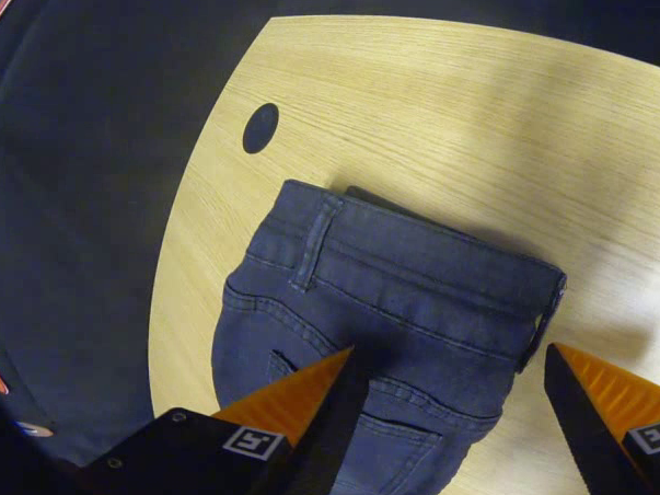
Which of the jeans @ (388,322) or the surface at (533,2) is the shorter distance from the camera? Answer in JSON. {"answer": "jeans @ (388,322)"}
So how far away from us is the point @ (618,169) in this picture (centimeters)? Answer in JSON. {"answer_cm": 13.0}
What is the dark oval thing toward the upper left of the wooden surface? A round black spot, perhaps a cable hole cover
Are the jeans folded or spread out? The jeans are folded.
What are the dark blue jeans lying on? A light wooden table
